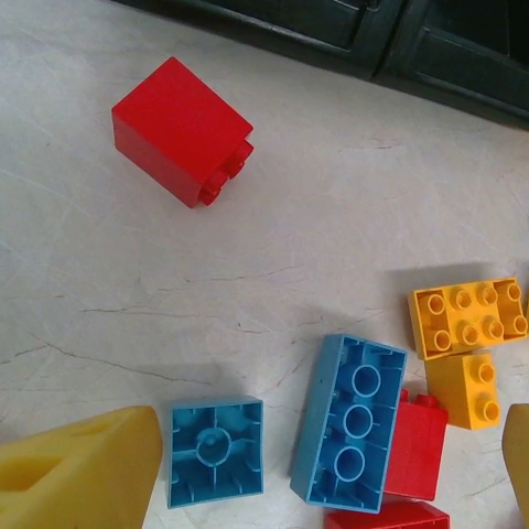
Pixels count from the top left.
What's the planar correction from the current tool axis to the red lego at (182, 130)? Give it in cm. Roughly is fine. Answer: 5 to the left and 5 up
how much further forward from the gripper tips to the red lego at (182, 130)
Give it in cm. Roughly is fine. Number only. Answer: 9
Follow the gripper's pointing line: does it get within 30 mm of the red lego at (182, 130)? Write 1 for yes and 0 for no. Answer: 0
